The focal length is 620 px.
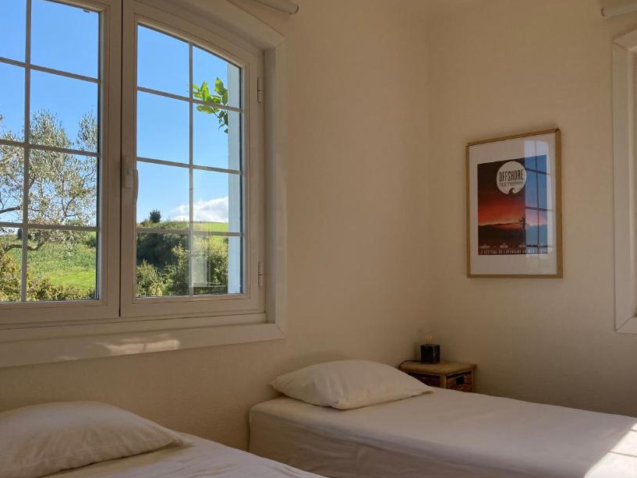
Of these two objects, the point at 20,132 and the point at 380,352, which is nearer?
the point at 20,132

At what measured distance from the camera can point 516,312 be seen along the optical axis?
3751mm

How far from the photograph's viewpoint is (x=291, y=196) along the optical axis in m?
3.32

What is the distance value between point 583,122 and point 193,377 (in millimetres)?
2540

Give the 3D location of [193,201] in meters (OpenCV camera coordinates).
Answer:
(-0.59, -0.18, 2.96)

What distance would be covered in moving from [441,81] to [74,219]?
2.65 meters

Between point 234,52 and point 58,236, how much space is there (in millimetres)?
1284

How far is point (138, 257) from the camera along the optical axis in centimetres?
272

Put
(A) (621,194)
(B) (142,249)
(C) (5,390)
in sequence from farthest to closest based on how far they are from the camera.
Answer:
(A) (621,194) → (B) (142,249) → (C) (5,390)

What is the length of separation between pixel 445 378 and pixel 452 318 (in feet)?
1.78

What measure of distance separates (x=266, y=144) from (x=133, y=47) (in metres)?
0.83

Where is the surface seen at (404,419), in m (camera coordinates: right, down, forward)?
(0.37, 0.78, 2.66)

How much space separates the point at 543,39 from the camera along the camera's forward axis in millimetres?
3712

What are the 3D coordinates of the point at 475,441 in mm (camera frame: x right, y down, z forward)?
(588, 761, 2301)

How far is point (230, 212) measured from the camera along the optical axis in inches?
123

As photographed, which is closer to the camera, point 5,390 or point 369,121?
point 5,390

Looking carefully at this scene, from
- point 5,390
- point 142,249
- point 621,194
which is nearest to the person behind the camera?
point 5,390

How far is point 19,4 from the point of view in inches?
95.1

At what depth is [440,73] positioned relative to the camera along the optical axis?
4.20 m

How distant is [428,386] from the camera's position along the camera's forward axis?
334 cm

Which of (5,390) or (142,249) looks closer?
(5,390)

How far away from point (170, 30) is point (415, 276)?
216 centimetres

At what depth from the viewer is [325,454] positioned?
102 inches
